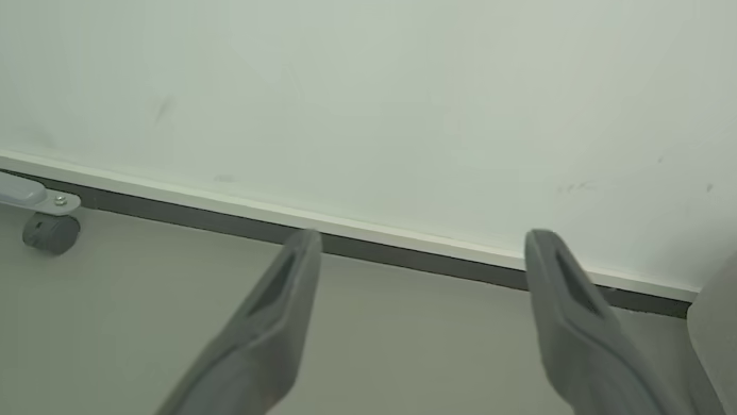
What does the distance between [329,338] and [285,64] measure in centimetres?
36.0

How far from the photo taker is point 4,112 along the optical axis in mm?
725

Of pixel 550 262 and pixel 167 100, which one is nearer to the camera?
pixel 550 262

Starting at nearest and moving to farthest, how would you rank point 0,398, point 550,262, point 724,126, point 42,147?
point 550,262
point 0,398
point 724,126
point 42,147

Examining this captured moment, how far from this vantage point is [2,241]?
0.716 metres

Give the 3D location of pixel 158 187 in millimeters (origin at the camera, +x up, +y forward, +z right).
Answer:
(28, 759, -295)

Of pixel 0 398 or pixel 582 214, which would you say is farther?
pixel 582 214

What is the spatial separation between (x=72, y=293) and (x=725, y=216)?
0.914 metres

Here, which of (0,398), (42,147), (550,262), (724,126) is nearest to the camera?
(550,262)

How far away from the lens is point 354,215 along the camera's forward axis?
772 mm

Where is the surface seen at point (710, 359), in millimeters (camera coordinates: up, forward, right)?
(-193, 602, 436)

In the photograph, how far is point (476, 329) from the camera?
2.462ft

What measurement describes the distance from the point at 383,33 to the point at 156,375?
1.577 feet

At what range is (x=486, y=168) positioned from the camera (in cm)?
71.2

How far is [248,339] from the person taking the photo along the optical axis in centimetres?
8.3

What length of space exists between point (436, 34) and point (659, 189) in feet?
1.288

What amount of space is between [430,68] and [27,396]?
583 mm

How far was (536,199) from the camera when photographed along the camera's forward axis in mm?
731

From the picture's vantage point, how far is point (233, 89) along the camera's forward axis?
68.1cm

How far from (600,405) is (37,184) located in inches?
31.23

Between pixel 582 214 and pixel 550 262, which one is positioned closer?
pixel 550 262

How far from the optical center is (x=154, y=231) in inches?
30.72

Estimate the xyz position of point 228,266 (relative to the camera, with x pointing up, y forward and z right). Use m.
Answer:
(-0.085, 0.758, -0.199)
